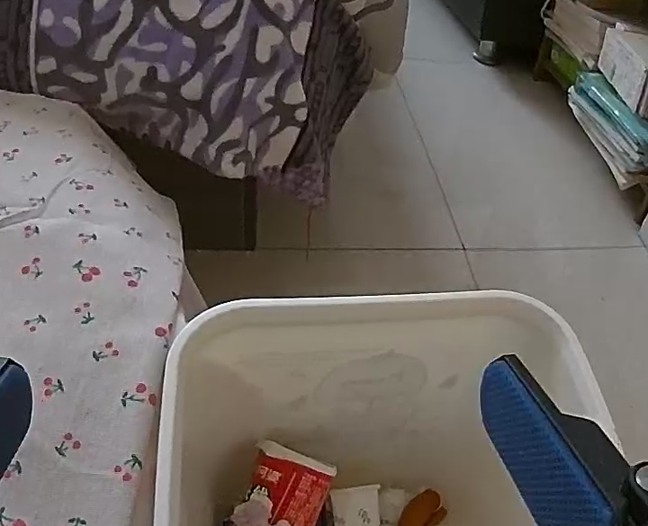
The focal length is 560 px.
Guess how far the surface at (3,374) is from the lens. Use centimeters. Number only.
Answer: 9.0
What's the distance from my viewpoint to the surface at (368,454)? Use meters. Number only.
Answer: 0.397
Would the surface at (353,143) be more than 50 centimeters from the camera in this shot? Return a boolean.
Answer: true
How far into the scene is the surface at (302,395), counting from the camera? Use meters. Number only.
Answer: 0.339
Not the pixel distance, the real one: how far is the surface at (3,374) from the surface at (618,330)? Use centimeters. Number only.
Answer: 70.6
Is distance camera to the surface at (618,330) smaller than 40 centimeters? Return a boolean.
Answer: false
